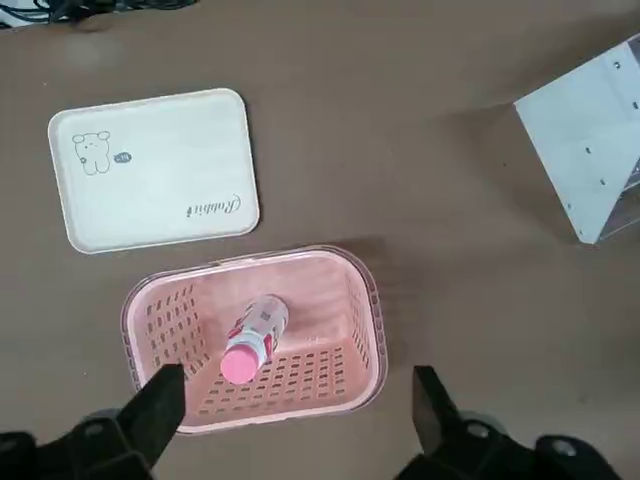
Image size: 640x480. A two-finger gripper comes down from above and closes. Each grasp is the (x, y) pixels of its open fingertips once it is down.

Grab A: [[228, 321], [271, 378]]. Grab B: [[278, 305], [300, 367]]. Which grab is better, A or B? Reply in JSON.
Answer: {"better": "A", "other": "misses"}

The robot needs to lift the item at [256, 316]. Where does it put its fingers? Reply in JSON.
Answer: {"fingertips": [[211, 360], [278, 345]]}

